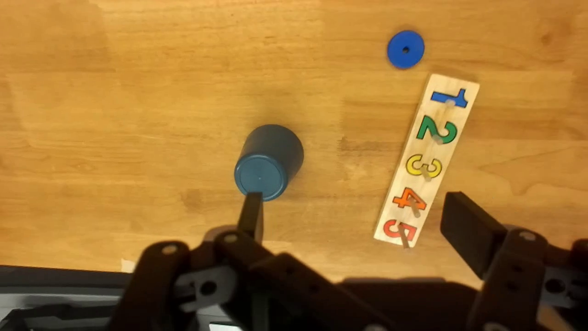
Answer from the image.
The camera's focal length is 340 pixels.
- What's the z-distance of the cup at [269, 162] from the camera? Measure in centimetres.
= 34.0
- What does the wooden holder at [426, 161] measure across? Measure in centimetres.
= 5.7
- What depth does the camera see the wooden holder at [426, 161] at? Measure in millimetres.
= 401
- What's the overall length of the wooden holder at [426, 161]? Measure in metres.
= 0.217
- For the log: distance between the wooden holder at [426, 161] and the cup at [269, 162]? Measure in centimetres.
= 19.2
